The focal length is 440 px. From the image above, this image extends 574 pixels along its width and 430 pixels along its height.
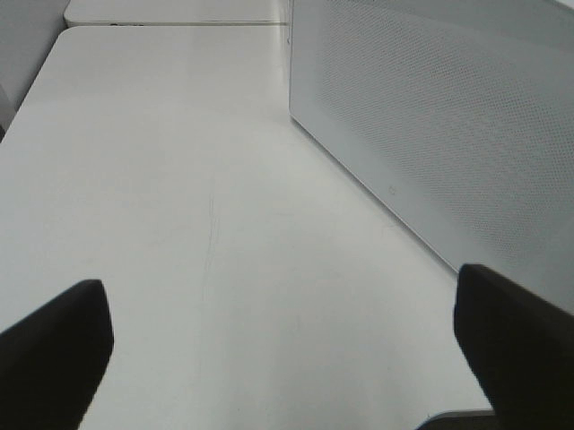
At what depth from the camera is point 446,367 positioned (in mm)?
359

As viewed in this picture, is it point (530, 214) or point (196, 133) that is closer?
point (530, 214)

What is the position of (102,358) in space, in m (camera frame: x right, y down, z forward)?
(-0.047, 0.042, 0.116)

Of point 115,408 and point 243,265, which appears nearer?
point 115,408

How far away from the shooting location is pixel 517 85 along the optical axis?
0.277 meters

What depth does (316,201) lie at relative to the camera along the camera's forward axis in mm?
470

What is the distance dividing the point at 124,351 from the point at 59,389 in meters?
0.294

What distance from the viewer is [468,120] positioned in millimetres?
320

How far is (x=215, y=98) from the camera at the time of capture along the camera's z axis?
0.581 m

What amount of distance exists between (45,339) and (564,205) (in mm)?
297

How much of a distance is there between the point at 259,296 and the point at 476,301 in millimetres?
304

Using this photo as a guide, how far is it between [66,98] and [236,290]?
1.191ft

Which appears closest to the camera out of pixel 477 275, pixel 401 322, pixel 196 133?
pixel 477 275

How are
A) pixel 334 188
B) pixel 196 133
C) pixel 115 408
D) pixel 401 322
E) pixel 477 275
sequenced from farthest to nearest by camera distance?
pixel 196 133 > pixel 334 188 > pixel 401 322 > pixel 115 408 > pixel 477 275

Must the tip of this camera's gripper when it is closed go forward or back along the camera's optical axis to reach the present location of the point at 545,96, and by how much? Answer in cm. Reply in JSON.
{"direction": "forward", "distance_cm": 14.4}

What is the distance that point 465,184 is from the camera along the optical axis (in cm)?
34.7

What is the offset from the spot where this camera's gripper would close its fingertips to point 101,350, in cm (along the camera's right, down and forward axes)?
(-4.7, 0.8, -0.6)

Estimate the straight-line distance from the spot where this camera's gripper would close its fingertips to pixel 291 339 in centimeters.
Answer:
26.7

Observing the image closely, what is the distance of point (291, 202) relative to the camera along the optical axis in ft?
1.537

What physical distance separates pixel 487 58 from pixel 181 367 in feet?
1.045

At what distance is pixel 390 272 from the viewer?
0.415m

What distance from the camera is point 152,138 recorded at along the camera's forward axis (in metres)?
0.530

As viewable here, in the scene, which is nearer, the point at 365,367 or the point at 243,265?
the point at 365,367

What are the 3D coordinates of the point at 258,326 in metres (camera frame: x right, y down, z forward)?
(-0.023, 0.112, 0.380)

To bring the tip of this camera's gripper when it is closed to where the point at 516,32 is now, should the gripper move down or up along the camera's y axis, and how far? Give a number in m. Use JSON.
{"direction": "up", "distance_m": 0.128}

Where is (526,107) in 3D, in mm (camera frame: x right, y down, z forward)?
(151, -55, 279)

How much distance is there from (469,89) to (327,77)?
16.4cm
